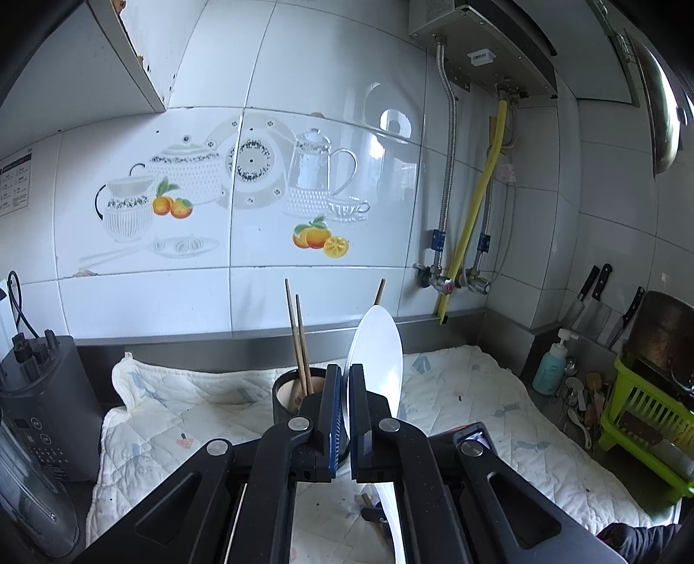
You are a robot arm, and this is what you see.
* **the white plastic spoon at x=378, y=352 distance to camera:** 0.154 metres
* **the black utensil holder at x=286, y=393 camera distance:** 0.327 metres
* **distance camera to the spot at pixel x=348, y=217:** 0.442 metres
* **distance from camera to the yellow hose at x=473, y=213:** 0.491 metres
